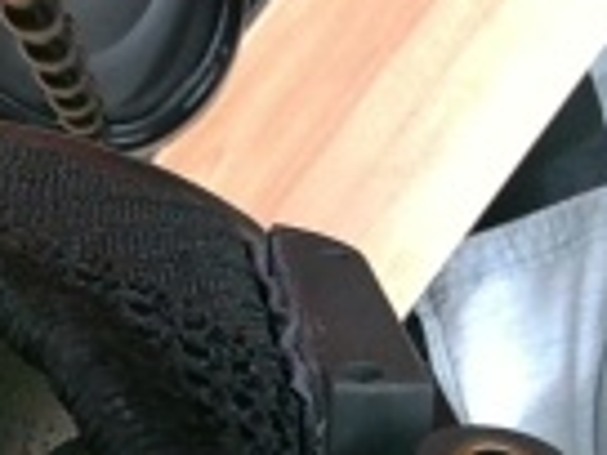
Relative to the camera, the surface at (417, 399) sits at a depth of 8.7 cm.
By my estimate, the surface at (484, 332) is 57.0 cm from the camera.
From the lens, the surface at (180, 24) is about 39.4 cm away.
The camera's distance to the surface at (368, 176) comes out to 50.3 cm.
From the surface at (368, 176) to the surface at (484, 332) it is 13.0 cm.
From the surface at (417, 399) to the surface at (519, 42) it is 45.6 cm.
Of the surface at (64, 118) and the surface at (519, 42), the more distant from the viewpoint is the surface at (519, 42).
